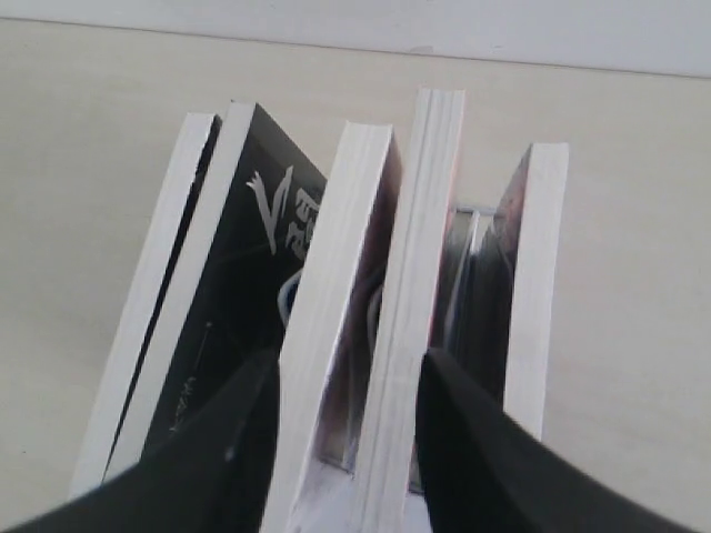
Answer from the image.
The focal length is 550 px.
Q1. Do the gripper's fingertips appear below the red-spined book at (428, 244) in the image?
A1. Yes.

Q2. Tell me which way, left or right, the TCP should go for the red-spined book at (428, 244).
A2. That's right.

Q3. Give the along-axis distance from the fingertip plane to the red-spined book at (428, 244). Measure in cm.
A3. Roughly 6.4cm.

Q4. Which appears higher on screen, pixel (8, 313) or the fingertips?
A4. Pixel (8, 313) is higher in the shot.

